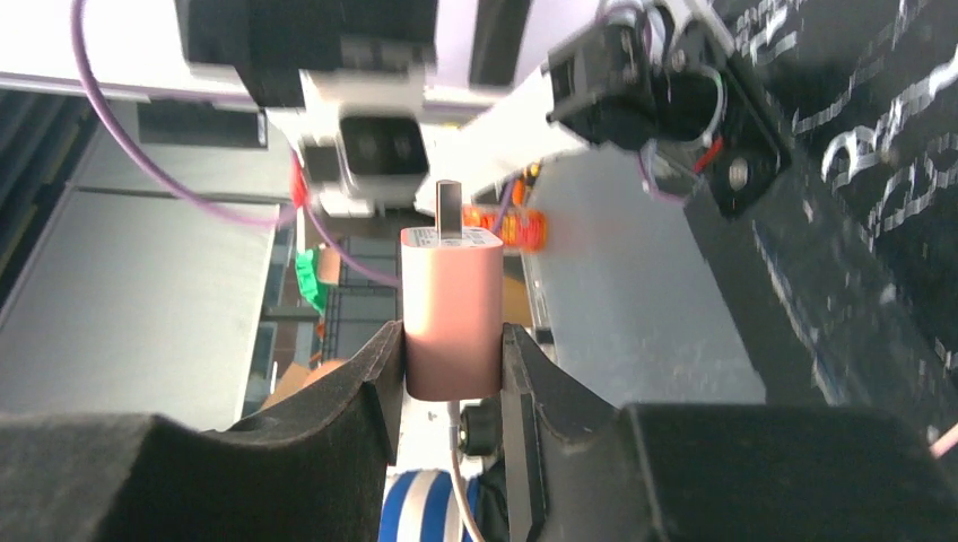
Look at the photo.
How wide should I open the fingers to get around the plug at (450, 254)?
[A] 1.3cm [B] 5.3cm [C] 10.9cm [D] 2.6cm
[D] 2.6cm
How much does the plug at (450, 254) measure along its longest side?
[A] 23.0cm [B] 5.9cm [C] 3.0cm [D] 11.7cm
[B] 5.9cm
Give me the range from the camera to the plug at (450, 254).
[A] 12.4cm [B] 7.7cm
[A] 12.4cm
